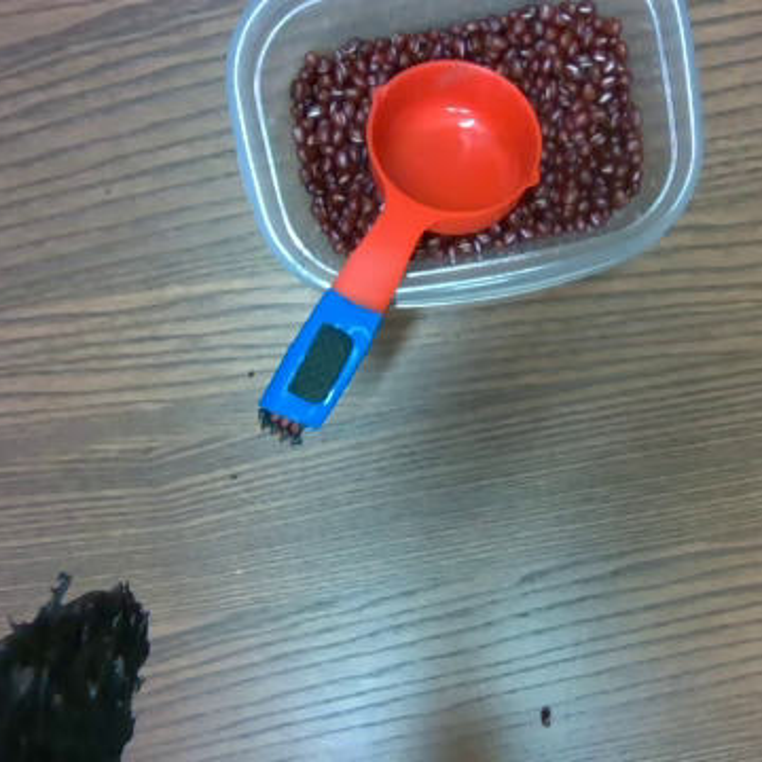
jaws-to-scoop at (451, 130) translation (centimetres): left: 1.5; up: 4.7; forward: 21.4
tool tip to the container at (456, 284) along axis (centimetres): 16.5
required lateral move for the container at (456, 284): left
